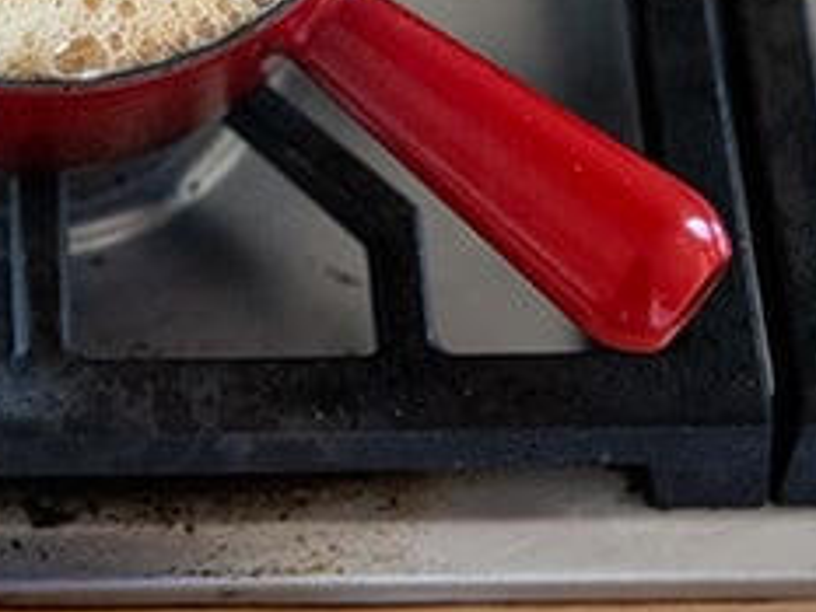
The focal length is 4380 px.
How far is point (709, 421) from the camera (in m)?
0.868
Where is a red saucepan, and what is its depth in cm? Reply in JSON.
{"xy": [334, 33], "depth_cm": 84.5}
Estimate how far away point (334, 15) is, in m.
0.843
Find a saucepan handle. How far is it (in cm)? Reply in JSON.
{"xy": [523, 173], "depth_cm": 82.6}
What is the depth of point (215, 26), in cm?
82.9
